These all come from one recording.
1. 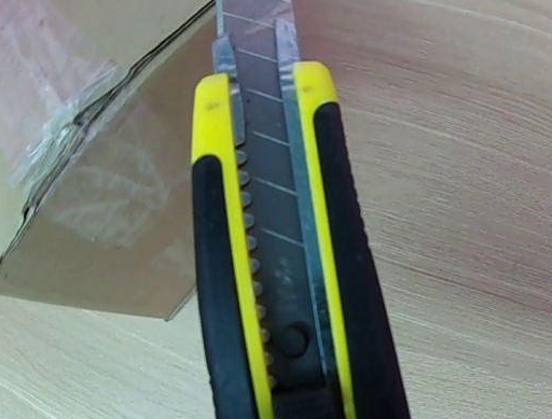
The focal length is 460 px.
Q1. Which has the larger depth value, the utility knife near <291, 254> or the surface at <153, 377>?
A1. The surface at <153, 377>.

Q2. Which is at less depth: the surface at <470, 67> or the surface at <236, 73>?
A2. The surface at <236, 73>.

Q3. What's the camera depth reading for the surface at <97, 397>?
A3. Approx. 273 mm.

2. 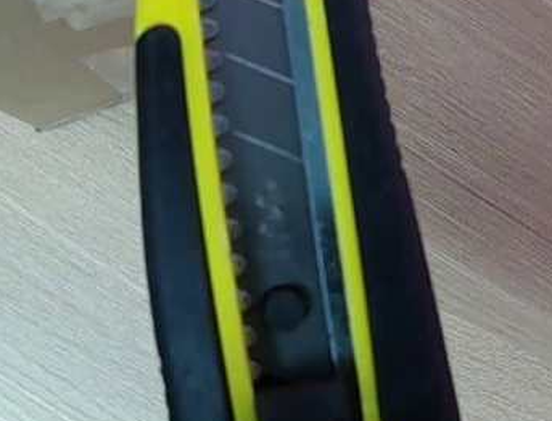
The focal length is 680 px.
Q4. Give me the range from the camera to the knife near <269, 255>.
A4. Approx. 78 mm.

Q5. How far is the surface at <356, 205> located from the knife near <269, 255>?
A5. Approx. 12 mm.

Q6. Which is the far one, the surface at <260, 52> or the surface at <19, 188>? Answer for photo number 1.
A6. The surface at <19, 188>.

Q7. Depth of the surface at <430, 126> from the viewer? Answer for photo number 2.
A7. Approx. 267 mm.

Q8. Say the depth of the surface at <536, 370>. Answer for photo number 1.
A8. Approx. 231 mm.

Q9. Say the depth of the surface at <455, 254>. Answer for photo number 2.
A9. Approx. 269 mm.

